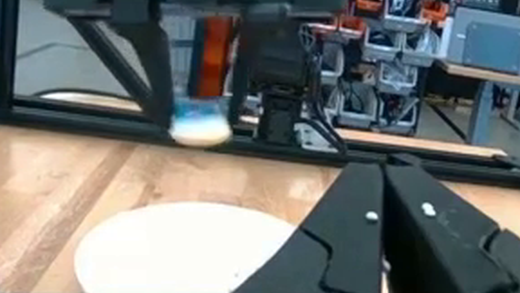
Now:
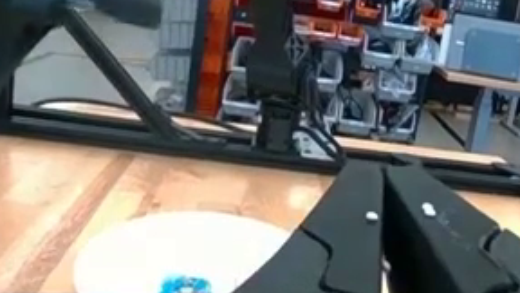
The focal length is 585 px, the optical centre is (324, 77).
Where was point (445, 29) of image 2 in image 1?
[446, 22]
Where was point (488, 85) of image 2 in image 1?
[489, 79]
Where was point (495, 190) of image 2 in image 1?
[497, 183]
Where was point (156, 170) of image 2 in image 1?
[157, 161]
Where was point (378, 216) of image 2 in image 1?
on the gripper
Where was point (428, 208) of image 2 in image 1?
on the gripper
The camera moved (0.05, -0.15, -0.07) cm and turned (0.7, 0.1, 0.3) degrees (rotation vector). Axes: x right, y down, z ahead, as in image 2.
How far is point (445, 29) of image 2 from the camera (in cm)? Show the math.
Match in image 1: (446, 22)
Lens distortion: small
Corrected for the turn = (446, 22) rotated by (-0.7, -0.1, -0.3) degrees = (445, 29)
Parallax in x = 445 - 445 = 0 px, too small to triangulate
Depth by eye ≈ 231.3 cm
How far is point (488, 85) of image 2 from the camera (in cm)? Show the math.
Match in image 1: (489, 79)
Lens distortion: small
Corrected for the turn = (489, 79) rotated by (-0.7, -0.1, -0.3) degrees = (488, 85)
Parallax in x = 488 - 488 = 0 px, too small to triangulate
Depth by eye ≈ 220.4 cm
